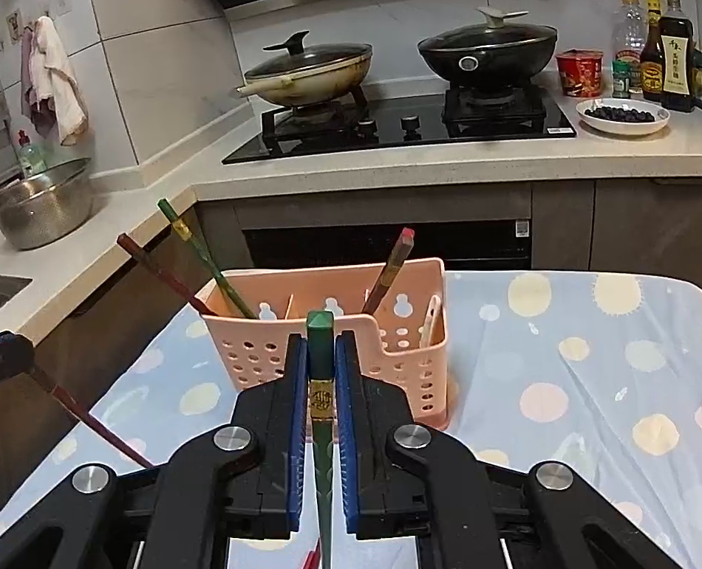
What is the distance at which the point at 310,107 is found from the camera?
106.8cm

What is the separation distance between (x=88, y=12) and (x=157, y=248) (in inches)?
21.62

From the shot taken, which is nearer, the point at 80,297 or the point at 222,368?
the point at 222,368

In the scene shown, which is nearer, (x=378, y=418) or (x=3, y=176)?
(x=378, y=418)

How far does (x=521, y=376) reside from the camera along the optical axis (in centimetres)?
41.8

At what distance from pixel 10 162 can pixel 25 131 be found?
14.6cm

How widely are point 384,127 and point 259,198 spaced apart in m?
0.325

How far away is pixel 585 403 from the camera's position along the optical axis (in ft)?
1.220

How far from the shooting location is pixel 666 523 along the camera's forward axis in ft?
0.826

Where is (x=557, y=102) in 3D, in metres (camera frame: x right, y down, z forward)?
(0.503, -0.421, 0.957)

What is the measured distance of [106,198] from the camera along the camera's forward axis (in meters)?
0.957

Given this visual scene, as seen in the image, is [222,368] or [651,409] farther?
[222,368]

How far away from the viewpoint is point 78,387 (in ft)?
2.115

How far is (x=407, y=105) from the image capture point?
1.124 meters

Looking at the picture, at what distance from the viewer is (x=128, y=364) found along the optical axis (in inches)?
29.98

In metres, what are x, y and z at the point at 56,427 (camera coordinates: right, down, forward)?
(-0.459, 0.242, 0.595)

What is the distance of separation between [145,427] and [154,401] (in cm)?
4.0

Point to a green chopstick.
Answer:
(323, 449)
